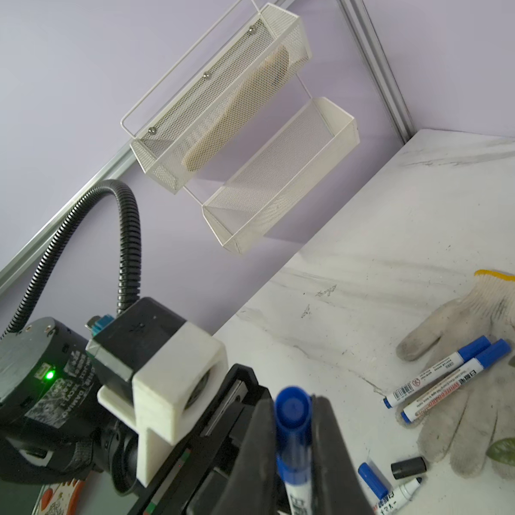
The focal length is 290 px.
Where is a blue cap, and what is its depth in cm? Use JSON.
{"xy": [499, 347], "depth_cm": 31.2}
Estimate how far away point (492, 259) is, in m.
0.394
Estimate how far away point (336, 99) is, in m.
0.649
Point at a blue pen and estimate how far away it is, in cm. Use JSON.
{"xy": [293, 403], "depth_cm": 8.9}
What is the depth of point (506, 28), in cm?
39.2
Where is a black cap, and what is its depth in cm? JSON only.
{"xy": [411, 467], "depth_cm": 30.3}
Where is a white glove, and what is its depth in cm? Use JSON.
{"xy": [482, 415], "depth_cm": 29.7}
